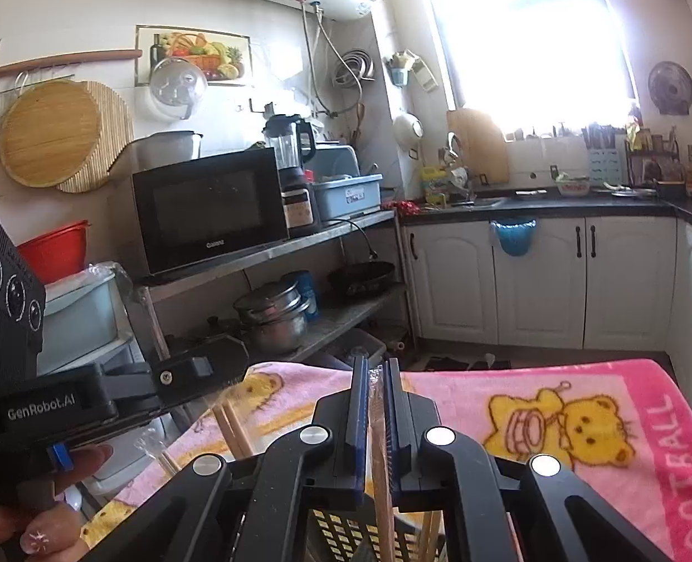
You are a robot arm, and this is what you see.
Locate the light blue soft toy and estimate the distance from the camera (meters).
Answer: The camera can't see the light blue soft toy from here.
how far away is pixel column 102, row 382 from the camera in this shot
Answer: 0.086 metres, roughly.
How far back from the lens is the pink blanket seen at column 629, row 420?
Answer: The camera is 0.307 metres from the pink blanket seen at column 629, row 420.
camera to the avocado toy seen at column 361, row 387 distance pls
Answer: I don't see any avocado toy in this image.
